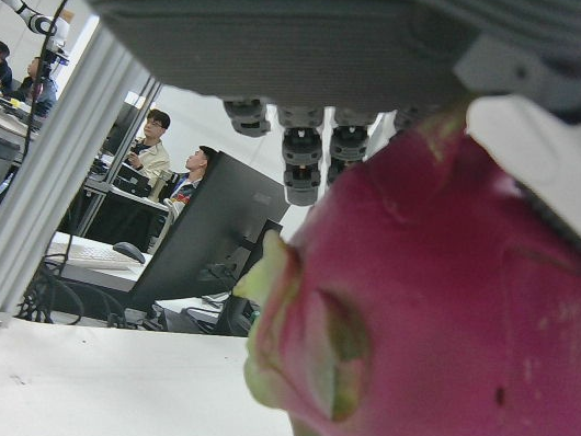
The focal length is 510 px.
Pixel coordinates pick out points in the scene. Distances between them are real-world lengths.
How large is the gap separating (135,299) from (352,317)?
38.22 inches

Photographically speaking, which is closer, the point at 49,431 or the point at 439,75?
the point at 439,75

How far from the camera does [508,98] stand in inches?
3.02

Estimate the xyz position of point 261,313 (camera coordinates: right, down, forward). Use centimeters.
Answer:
(-0.6, 2.1, 10.8)

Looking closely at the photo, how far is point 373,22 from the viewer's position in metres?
0.076

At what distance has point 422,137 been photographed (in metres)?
0.098

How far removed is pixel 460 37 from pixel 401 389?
0.059 m

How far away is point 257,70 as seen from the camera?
88 millimetres

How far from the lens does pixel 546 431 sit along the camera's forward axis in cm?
8.3

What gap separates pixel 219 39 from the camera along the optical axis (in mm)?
82

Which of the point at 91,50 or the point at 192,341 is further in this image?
the point at 192,341

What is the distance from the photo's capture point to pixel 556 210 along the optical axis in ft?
0.270

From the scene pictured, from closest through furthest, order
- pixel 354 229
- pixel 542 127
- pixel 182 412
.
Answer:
pixel 542 127
pixel 354 229
pixel 182 412

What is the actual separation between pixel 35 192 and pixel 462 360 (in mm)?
619

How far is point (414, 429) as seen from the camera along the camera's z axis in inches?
3.44

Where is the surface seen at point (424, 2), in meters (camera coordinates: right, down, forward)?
(0.018, -0.029, 0.068)

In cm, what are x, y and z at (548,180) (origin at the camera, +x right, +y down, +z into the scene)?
(4.1, -0.6, 8.0)

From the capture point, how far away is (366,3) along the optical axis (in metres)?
0.074

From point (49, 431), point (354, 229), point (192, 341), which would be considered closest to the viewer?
point (354, 229)

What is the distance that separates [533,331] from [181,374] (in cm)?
79.1

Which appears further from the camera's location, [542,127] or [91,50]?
[91,50]

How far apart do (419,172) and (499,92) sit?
2.3 centimetres

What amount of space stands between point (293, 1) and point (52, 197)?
618mm
